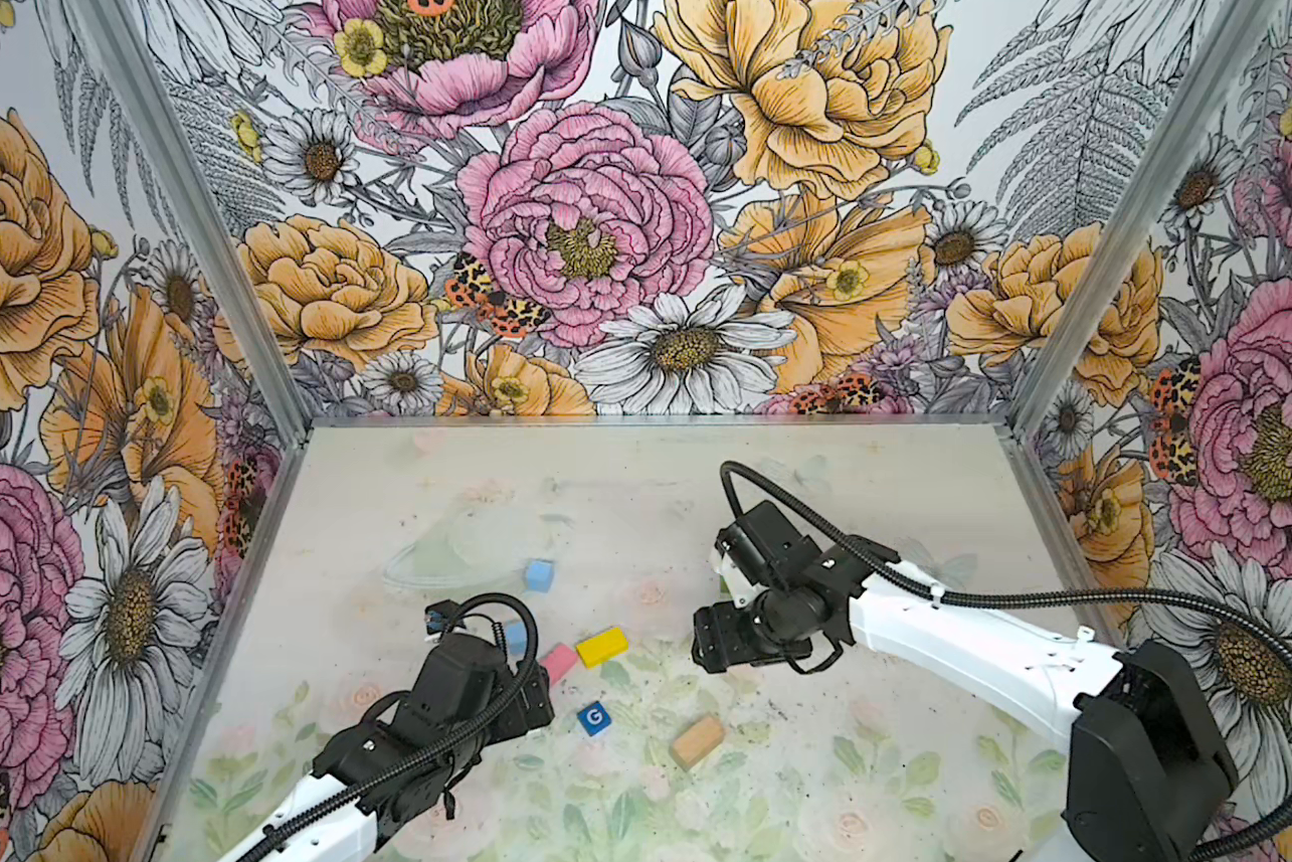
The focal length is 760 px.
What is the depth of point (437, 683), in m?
0.627
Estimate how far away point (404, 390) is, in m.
1.243
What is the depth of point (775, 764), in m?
0.887
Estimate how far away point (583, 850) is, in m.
0.824
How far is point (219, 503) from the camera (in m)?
1.054
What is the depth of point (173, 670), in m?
0.945
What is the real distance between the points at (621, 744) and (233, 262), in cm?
81.7
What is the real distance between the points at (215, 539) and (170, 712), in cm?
23.1
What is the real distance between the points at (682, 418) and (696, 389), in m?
0.066
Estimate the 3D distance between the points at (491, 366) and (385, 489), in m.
0.249
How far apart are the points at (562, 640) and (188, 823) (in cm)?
46.1
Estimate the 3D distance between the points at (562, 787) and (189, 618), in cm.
53.0
